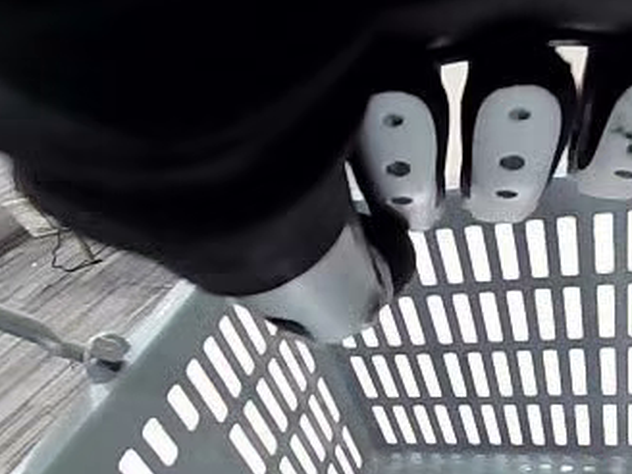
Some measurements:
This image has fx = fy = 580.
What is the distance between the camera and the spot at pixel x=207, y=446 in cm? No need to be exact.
25
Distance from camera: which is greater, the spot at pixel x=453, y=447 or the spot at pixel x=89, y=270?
spot at pixel x=89, y=270
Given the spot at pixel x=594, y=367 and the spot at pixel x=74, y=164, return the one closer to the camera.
spot at pixel x=74, y=164
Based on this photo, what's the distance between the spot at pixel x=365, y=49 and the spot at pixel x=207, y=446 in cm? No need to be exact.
22
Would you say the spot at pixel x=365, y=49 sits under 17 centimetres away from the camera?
Yes
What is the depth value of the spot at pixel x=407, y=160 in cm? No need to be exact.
9
